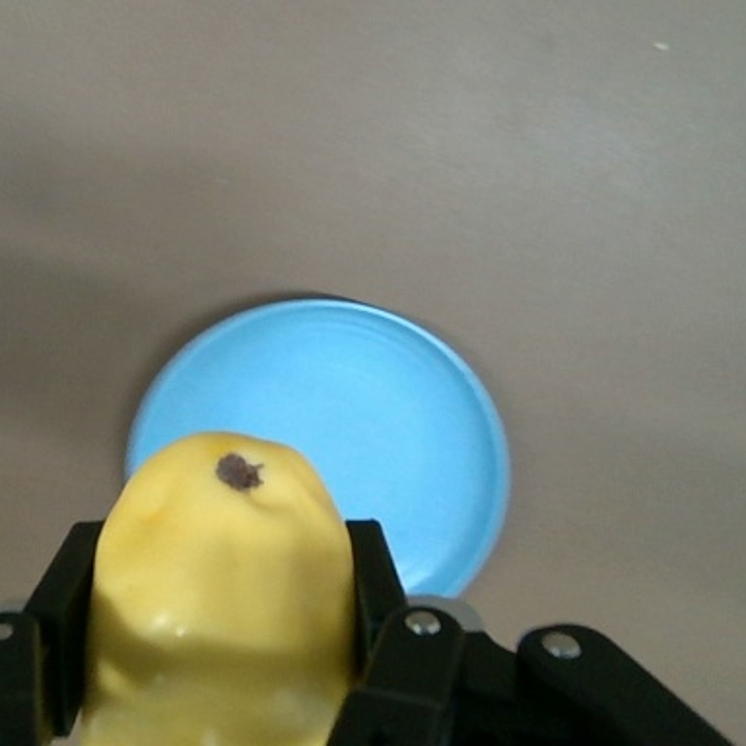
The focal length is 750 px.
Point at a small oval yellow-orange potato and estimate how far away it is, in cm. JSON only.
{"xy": [212, 585], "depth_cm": 12.3}
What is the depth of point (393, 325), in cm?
39.0
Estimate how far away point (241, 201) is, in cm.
38.9
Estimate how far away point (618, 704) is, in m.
0.09
